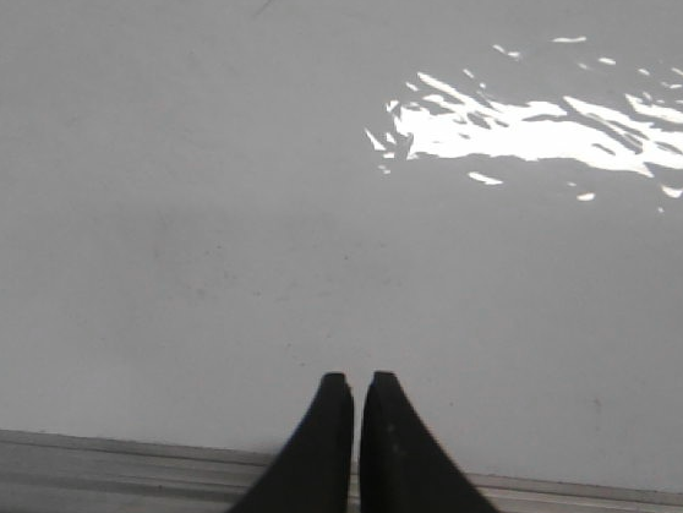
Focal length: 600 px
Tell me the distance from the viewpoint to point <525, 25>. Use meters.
Approximately 0.178 m.
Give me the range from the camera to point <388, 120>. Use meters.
Estimated at 0.173 m.
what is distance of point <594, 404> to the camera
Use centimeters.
Approximately 15.8 cm.
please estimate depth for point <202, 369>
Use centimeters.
About 16.1 cm from the camera.
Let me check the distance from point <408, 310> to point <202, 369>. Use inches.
Around 2.2 in.
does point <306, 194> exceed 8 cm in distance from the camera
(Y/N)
Y
